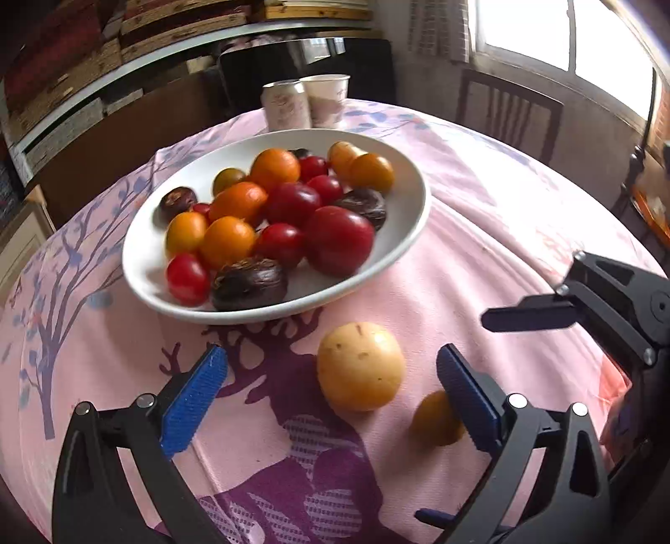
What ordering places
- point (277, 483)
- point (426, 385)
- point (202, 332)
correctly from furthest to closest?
point (202, 332) > point (426, 385) > point (277, 483)

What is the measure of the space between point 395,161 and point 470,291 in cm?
13.4

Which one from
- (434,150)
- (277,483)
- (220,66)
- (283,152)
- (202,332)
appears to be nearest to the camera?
(277,483)

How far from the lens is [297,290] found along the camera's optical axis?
0.488ft

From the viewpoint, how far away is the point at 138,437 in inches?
1.83

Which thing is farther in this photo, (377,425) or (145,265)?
(145,265)

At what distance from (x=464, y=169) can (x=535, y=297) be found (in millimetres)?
195

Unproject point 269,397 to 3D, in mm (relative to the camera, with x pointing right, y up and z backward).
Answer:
(-32, -63, -121)

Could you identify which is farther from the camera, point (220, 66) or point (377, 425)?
point (220, 66)

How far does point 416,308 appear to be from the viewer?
150 millimetres

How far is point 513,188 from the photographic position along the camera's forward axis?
0.224m

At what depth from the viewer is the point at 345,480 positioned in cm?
9.2

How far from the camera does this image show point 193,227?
153mm

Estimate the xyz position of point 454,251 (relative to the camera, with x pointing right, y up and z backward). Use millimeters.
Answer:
(91, 18, -176)

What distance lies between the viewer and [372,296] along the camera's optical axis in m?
0.158

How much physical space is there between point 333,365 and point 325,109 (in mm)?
358

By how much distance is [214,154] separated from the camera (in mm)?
256

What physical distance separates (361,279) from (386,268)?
0.015 m

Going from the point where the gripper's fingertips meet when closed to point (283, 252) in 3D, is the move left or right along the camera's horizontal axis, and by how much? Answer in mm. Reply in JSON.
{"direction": "left", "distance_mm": 27}

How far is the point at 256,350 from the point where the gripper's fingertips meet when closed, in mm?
44

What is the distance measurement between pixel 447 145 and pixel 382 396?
31.2 cm

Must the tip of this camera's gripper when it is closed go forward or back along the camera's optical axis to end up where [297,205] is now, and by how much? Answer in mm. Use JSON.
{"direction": "forward", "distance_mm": 30}

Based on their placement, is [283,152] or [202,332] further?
[283,152]

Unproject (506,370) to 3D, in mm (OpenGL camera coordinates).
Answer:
(100, -55, -116)

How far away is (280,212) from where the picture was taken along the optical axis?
16.1cm

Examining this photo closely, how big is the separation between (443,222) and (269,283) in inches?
5.94

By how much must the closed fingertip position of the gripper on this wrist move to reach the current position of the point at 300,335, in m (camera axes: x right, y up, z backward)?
(-0.017, 0.001, -0.012)
